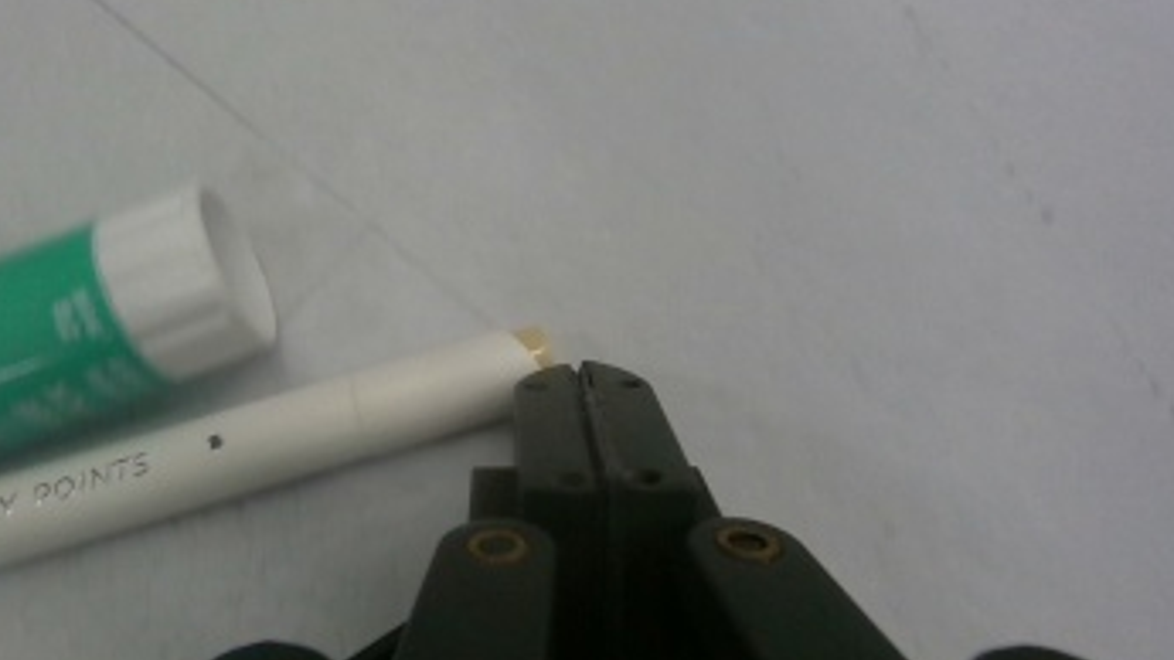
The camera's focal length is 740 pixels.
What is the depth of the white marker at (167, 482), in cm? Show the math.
Actual size ≈ 1.2 cm
Edges: (153, 434), (176, 512)
Size in the image = sqrt((176 - 153)^2 + (512 - 434)^2) = 81 px
Distance = focal length * actual size / size in the image = 740 * 1.2 / 81 = 11.0 cm
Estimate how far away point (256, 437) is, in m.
0.11
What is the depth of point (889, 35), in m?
0.12
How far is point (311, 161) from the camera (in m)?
0.12
